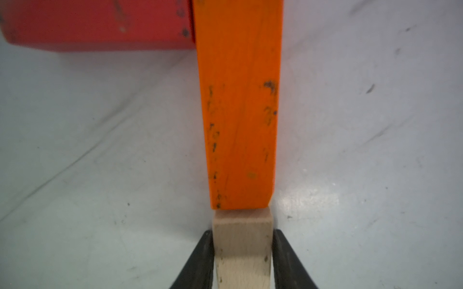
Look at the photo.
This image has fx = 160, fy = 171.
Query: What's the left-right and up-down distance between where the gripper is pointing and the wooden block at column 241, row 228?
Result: 0.0 inches to the right; 0.9 inches up
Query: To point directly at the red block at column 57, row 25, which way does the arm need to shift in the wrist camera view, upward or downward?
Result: Up
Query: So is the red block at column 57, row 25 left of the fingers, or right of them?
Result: Left
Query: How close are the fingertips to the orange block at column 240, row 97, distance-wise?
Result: Approximately 3.0 inches
